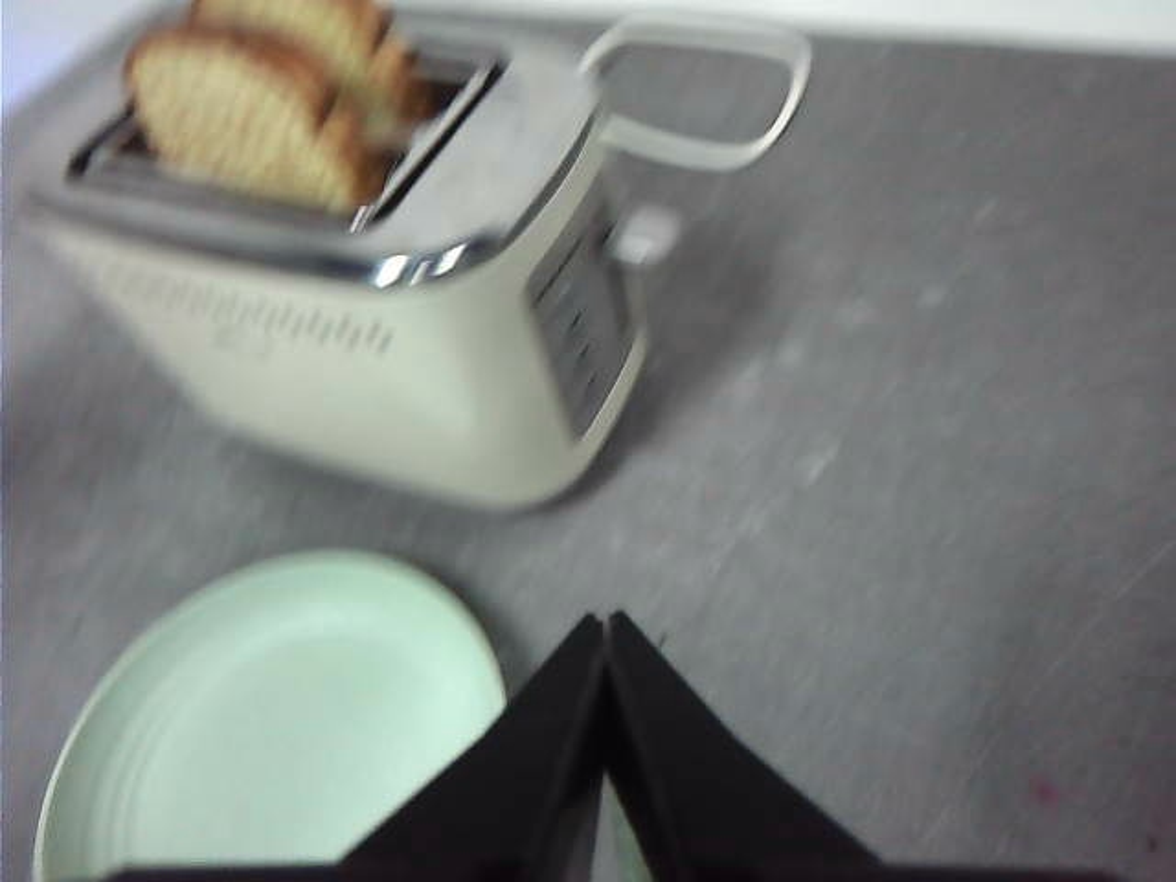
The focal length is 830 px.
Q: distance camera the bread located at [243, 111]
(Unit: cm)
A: 30 cm or so.
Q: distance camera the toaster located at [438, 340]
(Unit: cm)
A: 30 cm or so.
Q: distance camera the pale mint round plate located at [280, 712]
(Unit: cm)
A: 38 cm or so.
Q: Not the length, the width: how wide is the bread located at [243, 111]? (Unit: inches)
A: That'd be about 2 in.
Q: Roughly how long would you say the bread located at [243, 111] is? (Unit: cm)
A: around 10 cm
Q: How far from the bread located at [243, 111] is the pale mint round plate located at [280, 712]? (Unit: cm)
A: Looks like 26 cm.
